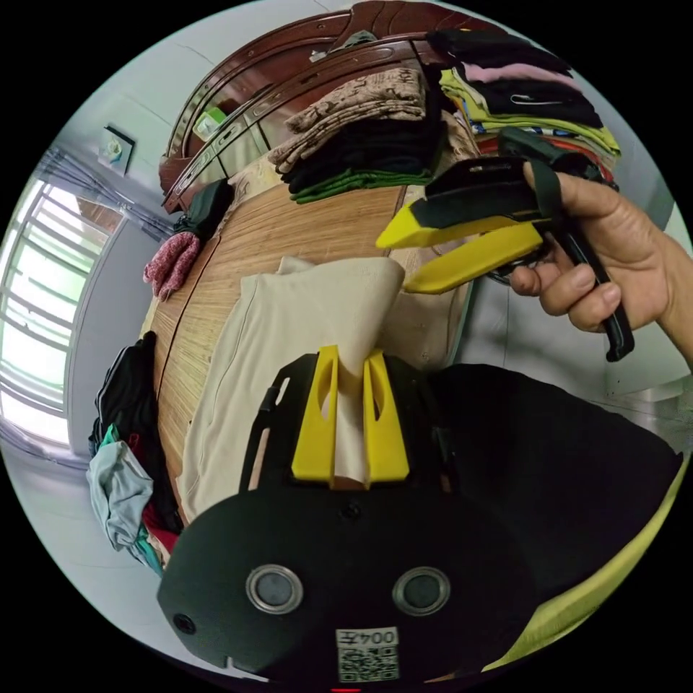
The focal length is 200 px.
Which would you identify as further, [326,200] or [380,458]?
[326,200]

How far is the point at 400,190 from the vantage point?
0.35 metres

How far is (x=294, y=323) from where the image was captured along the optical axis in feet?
1.01

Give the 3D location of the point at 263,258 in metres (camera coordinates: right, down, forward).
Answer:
(-0.233, -0.260, 0.490)

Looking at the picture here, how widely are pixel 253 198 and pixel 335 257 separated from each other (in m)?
0.71

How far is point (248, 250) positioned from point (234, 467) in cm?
58.9

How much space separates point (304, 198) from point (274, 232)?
131 millimetres

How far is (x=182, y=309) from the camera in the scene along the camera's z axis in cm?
68.1

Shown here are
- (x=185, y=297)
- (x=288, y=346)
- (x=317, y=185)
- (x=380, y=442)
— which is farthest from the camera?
(x=185, y=297)

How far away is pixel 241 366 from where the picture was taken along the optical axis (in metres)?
0.36

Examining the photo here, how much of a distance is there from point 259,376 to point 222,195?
1.02 meters

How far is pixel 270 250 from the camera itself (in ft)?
1.59

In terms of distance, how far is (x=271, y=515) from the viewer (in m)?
0.04

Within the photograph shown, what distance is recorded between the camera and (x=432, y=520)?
42 mm

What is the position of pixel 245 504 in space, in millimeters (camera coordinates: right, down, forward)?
(-30, 44, 45)

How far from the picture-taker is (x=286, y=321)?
12.57 inches

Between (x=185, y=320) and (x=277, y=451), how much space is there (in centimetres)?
85.0

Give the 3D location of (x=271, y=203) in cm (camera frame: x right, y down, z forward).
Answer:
(-27.9, -53.8, 58.4)

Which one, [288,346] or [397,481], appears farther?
[288,346]

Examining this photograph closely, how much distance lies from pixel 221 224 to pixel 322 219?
0.72m

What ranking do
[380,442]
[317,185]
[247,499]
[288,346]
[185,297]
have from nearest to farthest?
1. [247,499]
2. [380,442]
3. [288,346]
4. [317,185]
5. [185,297]

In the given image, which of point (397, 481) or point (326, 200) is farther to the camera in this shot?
point (326, 200)

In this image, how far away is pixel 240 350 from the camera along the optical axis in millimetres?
378
